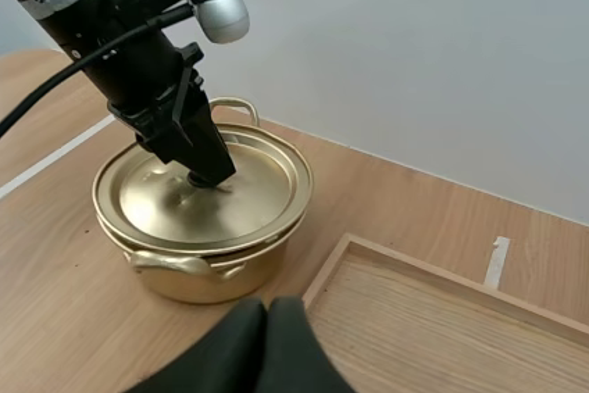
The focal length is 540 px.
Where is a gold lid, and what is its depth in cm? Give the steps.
Location: (147, 202)
Edges: (100, 218), (308, 168)
Size in pixels = sqrt((308 - 100)^2 + (218 - 168)^2) = 214 px
Real size ≈ 16.5 cm
Depth = focal length * real size / size in pixels = 540 * 16.5 / 214 = 41.6 cm
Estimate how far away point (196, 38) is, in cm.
61.3
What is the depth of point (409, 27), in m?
0.497
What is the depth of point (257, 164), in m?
0.458
